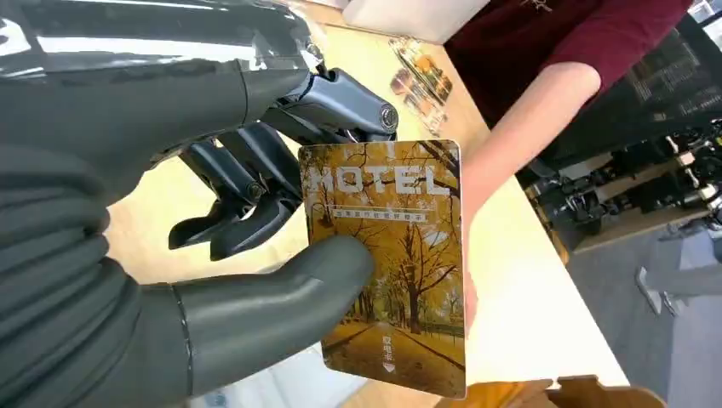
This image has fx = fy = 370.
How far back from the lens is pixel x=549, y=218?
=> about 2069 mm
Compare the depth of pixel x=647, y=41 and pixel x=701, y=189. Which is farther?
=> pixel x=701, y=189
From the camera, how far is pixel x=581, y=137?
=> about 766 mm
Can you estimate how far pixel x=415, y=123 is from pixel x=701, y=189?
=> about 1608 mm
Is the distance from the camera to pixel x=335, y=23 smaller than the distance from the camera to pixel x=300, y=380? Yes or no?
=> no
